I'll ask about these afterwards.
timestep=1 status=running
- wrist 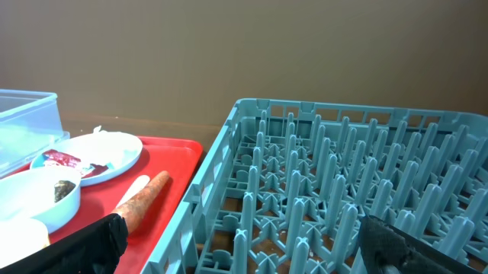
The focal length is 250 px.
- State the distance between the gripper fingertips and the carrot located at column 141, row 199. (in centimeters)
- 28 centimeters in a straight line.
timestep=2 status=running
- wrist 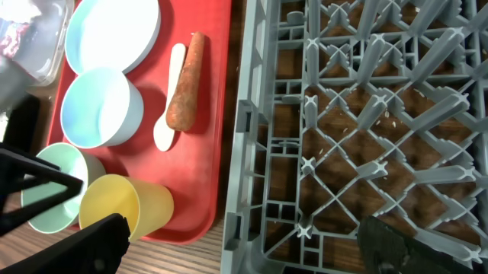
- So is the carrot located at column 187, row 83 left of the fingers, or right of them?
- left
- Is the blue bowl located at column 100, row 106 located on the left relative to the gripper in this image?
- yes
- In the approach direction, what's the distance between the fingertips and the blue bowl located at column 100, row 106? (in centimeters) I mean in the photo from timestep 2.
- 29 centimeters in the pointing direction.
